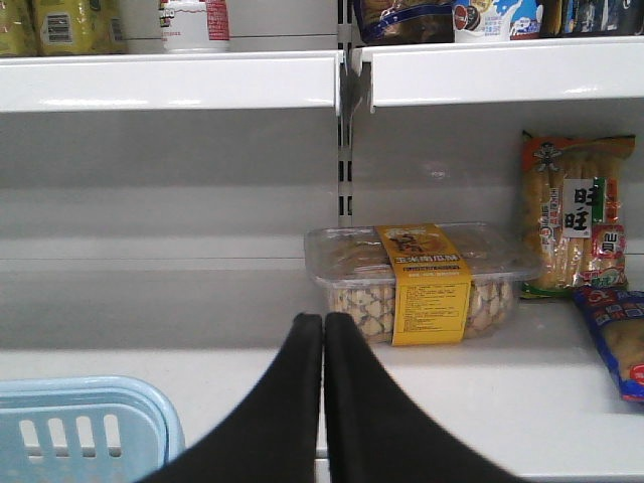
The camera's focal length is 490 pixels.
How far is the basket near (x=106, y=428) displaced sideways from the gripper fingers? Left by 5.6 in.
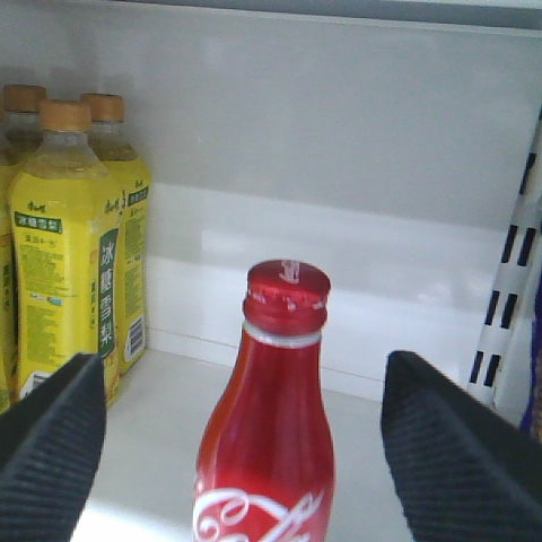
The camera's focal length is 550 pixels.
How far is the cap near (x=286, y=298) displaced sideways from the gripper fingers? Right by 0.5 in.
